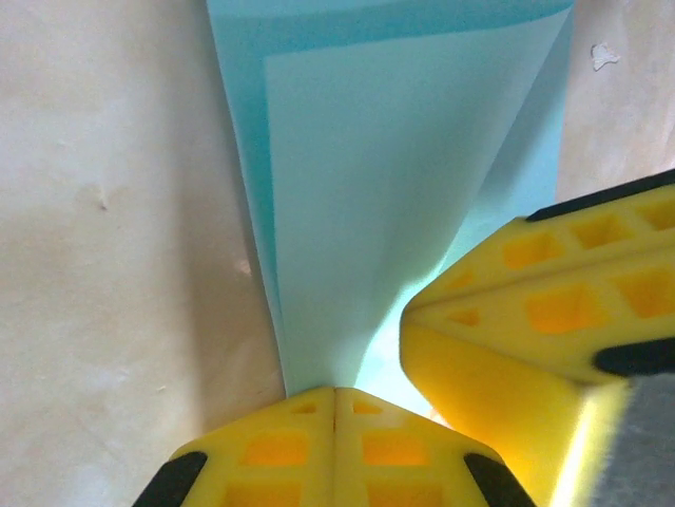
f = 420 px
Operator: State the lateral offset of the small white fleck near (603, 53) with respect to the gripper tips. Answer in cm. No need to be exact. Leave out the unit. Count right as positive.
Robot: 8
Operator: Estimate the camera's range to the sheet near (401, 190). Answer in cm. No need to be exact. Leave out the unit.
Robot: 9
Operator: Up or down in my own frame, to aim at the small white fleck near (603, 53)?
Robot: up
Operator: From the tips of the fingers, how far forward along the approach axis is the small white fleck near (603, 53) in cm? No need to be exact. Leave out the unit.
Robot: 6
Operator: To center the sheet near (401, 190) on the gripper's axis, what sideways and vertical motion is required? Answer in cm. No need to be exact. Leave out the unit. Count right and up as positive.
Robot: 1, 5
